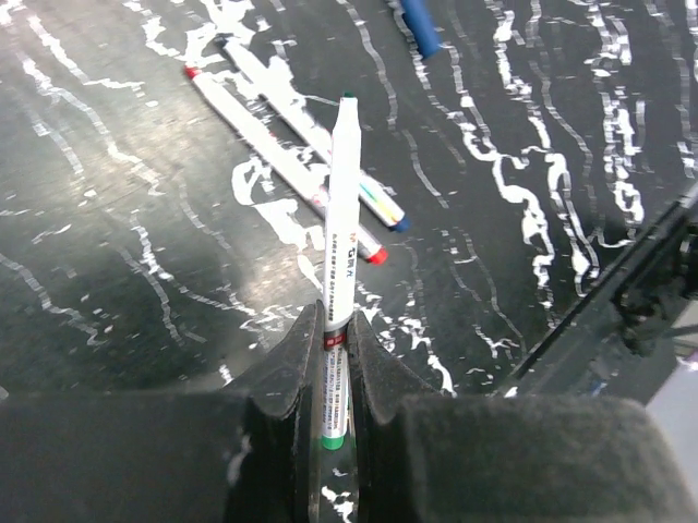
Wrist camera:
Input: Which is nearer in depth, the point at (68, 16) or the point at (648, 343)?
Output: the point at (68, 16)
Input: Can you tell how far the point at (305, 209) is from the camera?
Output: 22.3 cm
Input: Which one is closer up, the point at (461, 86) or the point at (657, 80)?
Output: the point at (461, 86)
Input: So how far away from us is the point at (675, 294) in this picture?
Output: 37.0 cm
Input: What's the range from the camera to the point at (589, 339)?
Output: 33.4 cm
